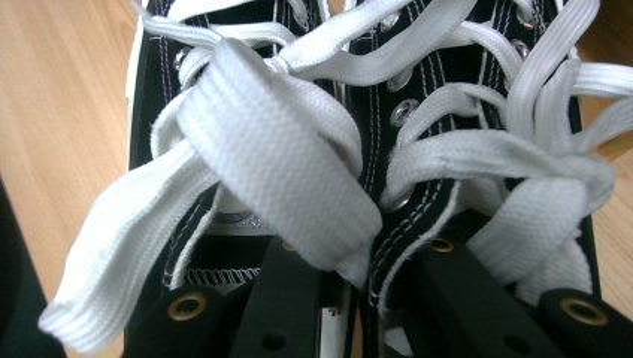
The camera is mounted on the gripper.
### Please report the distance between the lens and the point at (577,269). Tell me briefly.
About 7.2 centimeters.

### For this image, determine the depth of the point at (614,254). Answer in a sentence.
It's 19.1 centimeters away.

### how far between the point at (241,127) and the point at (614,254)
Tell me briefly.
About 23.8 centimeters apart.

